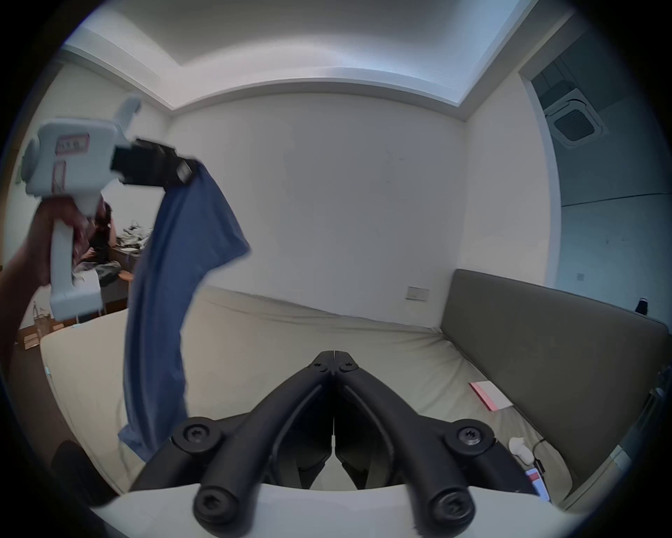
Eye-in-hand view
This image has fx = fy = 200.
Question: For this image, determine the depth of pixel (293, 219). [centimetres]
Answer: 143.4

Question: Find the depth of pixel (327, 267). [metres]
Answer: 1.450

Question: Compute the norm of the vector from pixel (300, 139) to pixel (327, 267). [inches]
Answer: 41.5

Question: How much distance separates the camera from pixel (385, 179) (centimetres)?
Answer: 135.7

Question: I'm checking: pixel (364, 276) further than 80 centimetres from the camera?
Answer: Yes

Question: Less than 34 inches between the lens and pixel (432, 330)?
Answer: No

